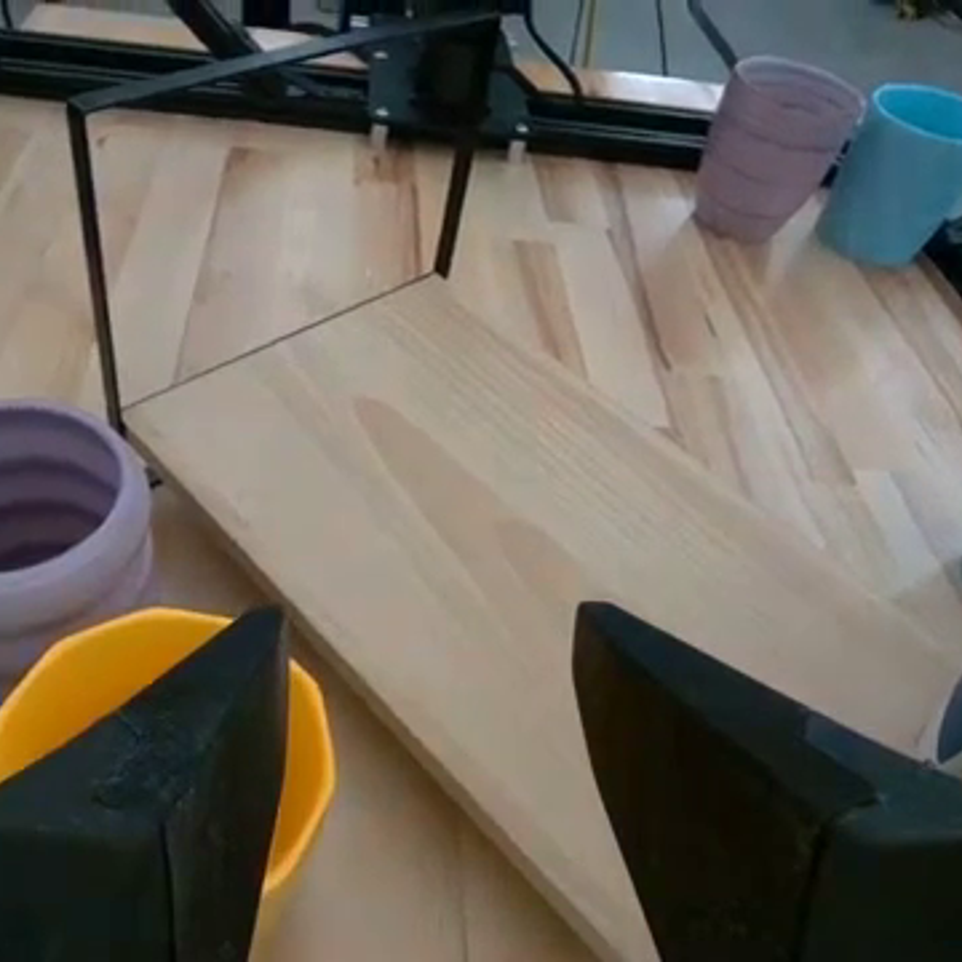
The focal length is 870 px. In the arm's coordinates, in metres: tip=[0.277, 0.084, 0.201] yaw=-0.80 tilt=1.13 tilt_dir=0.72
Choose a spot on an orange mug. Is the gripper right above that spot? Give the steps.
Orange mug: at (94, 669)
Going straight down, the gripper lands: below the image
Gap right in the image ≈ -0.074 m
Gap up in the image ≈ 0.072 m
Image right, in the arm's axes = (cos(yaw), sin(yaw)) = (cos(-0.80), sin(-0.80)) = (0.697, -0.717)
Image up, in the arm's axes = (-sin(yaw), cos(yaw)) = (0.717, 0.697)
Move = gap right × image right + gap up × image up = -0.074 × (0.697, -0.717) + 0.072 × (0.717, 0.697) = (0.000, 0.103) m
Goal = tip + move = (0.277, 0.084) + (0.000, 0.103) = (0.277, 0.187) m
Distance to move = √(0.000² + 0.103²) = 0.103 m
Lined up (within 0.02 m)? 0.103 ≥ 0.02, so no
